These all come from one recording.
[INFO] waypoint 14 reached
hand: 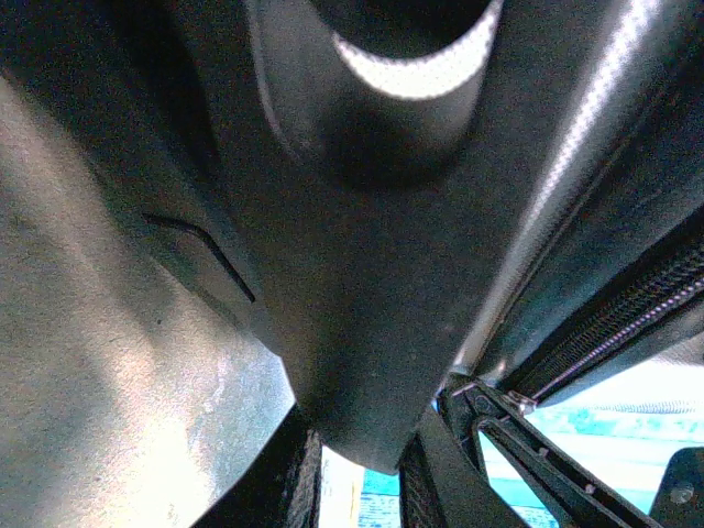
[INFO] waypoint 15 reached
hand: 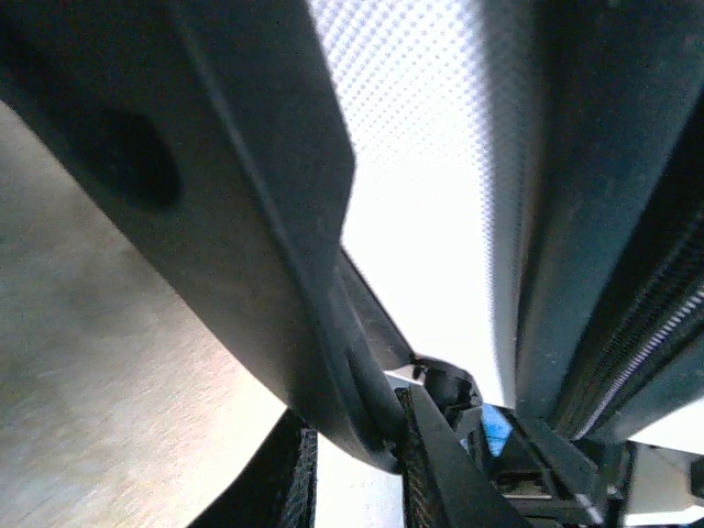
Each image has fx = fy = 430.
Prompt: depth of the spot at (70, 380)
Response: 8.7 centimeters

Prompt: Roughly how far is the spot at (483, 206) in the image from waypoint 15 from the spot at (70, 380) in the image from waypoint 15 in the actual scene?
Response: 8.8 centimeters

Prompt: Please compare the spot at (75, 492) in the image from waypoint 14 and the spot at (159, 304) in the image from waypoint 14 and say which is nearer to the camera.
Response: the spot at (75, 492) in the image from waypoint 14

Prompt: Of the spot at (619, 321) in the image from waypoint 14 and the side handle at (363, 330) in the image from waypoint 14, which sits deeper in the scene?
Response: the spot at (619, 321) in the image from waypoint 14

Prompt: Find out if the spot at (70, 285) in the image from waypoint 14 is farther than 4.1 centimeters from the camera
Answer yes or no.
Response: yes

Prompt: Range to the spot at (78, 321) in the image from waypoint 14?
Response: 7.2 centimeters

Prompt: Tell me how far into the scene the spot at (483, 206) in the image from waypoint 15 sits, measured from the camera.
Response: 7.5 centimeters

